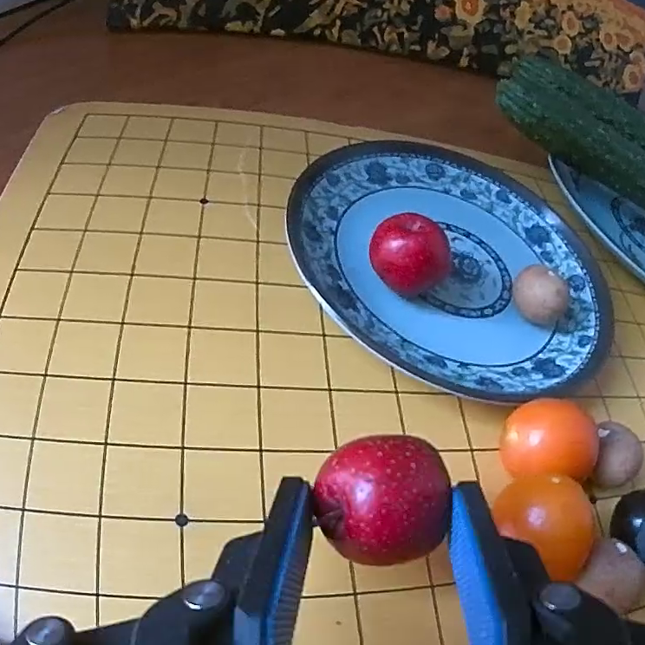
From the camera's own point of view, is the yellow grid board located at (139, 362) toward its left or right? left
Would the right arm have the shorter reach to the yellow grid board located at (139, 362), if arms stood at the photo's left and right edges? no
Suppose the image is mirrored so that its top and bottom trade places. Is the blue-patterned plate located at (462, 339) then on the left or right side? right
